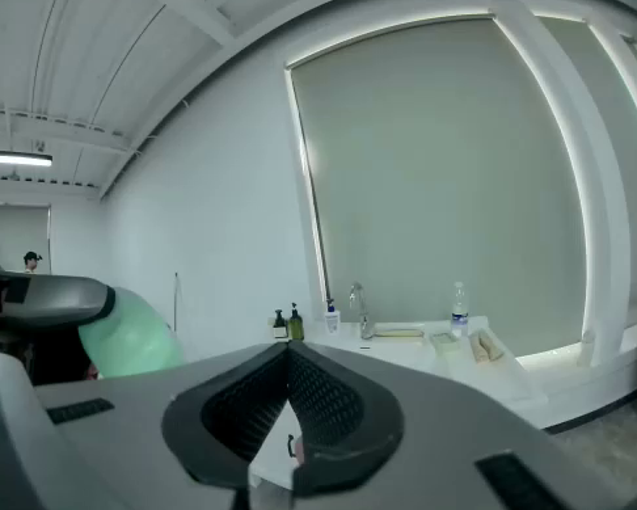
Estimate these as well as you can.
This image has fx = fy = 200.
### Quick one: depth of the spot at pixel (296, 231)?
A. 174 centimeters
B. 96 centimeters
B.

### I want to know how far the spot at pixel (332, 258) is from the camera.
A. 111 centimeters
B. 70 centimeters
A.

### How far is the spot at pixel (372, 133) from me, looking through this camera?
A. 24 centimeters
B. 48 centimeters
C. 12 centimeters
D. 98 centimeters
D.

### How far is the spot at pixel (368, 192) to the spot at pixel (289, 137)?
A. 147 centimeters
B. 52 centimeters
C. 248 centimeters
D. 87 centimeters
B.

